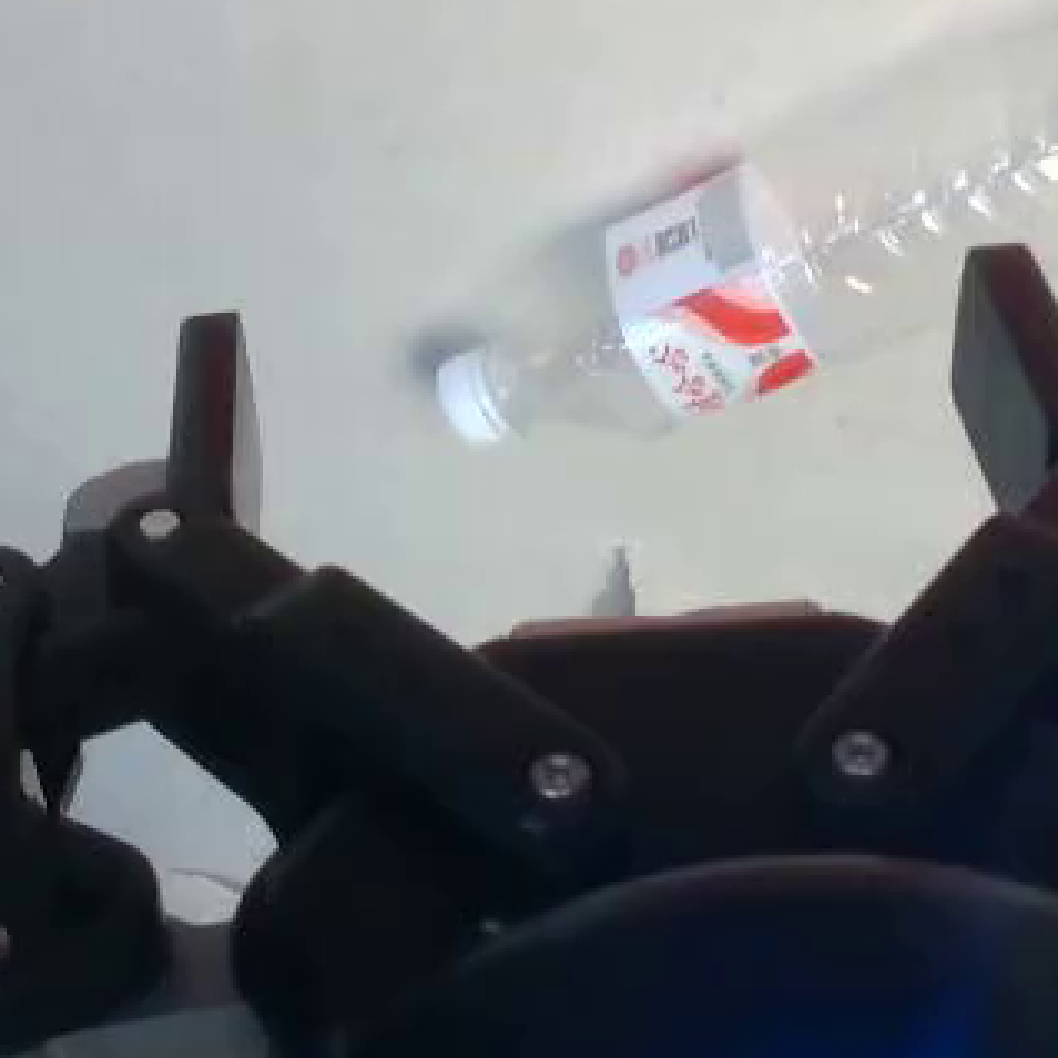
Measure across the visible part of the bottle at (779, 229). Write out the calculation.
True span ≈ 7.7 cm
Opposite edges: (743, 146), (836, 360)
Apparent span = √((836 − 743)² + (360 − 146)²) = 233 px
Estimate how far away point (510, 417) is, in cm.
66.6
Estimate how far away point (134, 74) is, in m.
0.612
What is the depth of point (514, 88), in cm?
61.8
